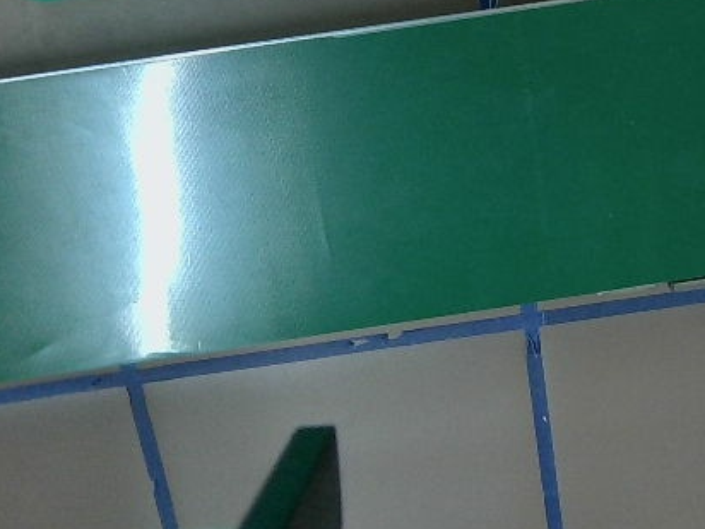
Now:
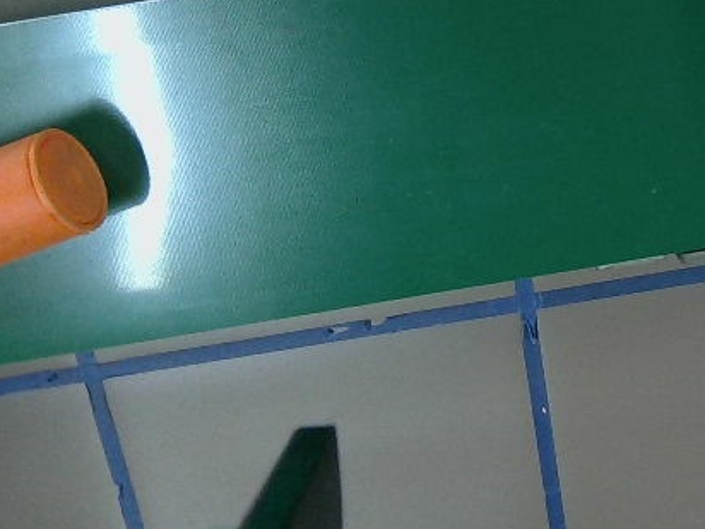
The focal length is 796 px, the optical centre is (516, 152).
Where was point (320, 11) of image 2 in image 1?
[353, 63]
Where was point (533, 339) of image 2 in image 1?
[535, 354]
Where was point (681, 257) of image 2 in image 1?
[671, 285]
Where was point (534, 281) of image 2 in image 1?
[537, 304]
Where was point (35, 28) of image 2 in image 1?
[98, 74]
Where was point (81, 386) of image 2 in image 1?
[122, 389]
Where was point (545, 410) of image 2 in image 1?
[545, 418]
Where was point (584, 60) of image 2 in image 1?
[587, 110]
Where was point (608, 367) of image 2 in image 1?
[604, 380]
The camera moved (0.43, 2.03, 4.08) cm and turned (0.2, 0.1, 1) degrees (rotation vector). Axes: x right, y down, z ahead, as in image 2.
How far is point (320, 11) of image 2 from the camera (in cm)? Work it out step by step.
Match in image 1: (353, 63)
Lens distortion: small
Corrected for the turn = (353, 63) rotated by (-0.2, -0.1, -1) degrees = (350, 69)
Parallax in y = 69 − 11 = 58 px
Pixels from centre = 69 − 152 = -83 px
Depth = (focal length × move down − pixels from centre × move ahead) / parallax = (796 × 2.03 − (-83) × 4.08) / 58 = (1615.88 − (-338.64)) / 58 = 1954.52 / 58 = 33.7 cm
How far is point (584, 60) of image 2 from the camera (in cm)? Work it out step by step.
Match in image 1: (587, 110)
Lens distortion: small
Corrected for the turn = (587, 110) rotated by (-0.2, -0.1, -1) degrees = (585, 112)
Parallax in y = 112 − 60 = 52 px
Pixels from centre = 112 − 152 = -40 px
Depth = (focal length × move down − pixels from centre × move ahead) / parallax = (796 × 2.03 − (-40) × 4.08) / 52 = (1615.88 − (-163.2)) / 52 = 1779.08 / 52 = 34.2 cm
